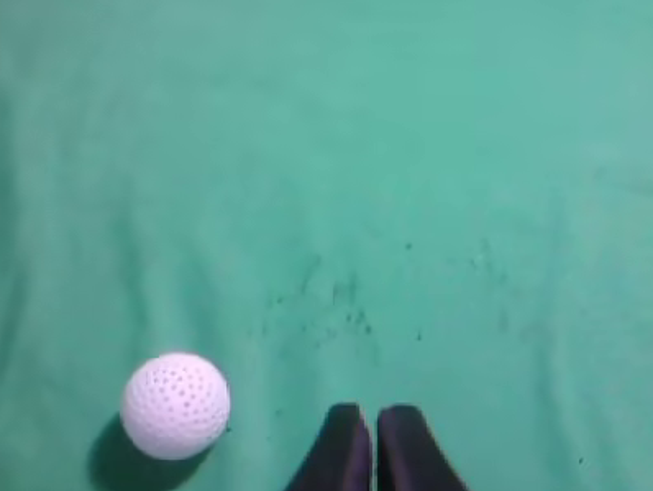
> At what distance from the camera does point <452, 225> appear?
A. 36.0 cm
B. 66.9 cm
A.
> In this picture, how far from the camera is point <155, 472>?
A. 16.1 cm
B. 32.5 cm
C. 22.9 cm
B.
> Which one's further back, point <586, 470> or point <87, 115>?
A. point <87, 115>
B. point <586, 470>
A.
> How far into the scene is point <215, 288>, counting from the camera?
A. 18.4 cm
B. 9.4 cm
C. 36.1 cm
C.
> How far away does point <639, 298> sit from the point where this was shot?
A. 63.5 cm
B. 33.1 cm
B.
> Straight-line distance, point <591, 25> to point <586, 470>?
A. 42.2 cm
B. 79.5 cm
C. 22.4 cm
C.
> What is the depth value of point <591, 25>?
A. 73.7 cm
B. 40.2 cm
B.
